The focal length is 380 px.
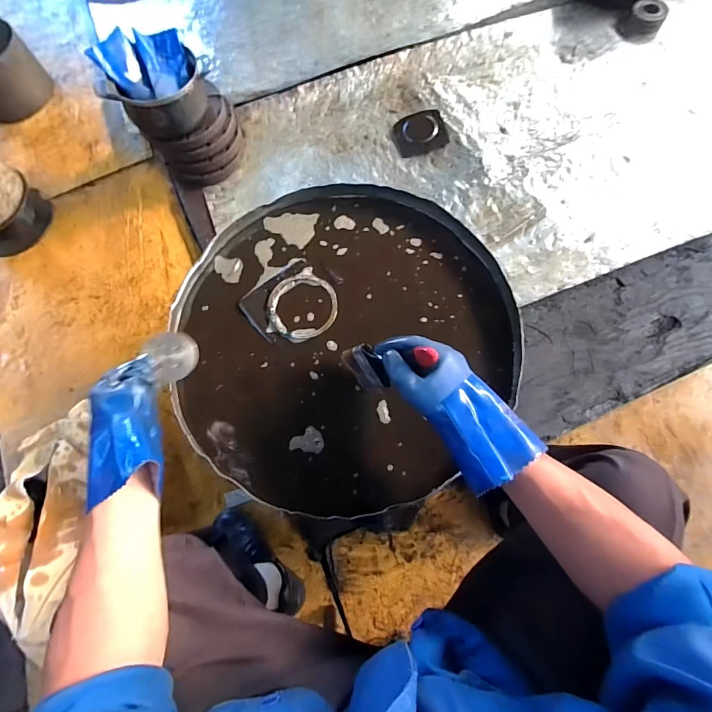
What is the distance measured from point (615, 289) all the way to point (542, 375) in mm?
345

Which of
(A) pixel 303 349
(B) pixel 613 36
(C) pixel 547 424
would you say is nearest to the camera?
(A) pixel 303 349

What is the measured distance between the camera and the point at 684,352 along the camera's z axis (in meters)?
1.027

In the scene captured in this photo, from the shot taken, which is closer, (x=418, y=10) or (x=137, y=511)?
(x=137, y=511)

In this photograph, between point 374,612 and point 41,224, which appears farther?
point 41,224

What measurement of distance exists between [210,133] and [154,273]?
0.439m

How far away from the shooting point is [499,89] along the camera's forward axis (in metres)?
1.317

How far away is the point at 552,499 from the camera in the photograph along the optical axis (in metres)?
0.394

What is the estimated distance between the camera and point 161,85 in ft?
3.343

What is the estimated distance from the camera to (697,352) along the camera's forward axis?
1.030 metres

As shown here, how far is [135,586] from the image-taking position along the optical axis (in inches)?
15.53

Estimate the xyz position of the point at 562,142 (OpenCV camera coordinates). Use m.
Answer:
(0.657, -0.680, 1.222)

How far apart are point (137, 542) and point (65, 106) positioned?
1.671 metres

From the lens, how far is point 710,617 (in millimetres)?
308

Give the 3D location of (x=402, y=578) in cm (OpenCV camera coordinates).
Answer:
(10.7, 51.3, 88.3)

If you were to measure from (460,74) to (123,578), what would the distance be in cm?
163.5

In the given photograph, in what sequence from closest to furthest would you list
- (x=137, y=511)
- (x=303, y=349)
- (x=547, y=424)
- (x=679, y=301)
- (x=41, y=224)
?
(x=137, y=511)
(x=303, y=349)
(x=547, y=424)
(x=679, y=301)
(x=41, y=224)

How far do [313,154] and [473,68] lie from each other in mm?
645

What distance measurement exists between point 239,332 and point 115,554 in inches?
14.08

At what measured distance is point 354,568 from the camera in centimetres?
88.6

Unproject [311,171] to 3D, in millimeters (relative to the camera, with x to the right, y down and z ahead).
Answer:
(-143, -594, 1234)

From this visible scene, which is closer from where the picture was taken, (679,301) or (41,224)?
(679,301)

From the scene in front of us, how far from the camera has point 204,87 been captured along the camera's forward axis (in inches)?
41.17
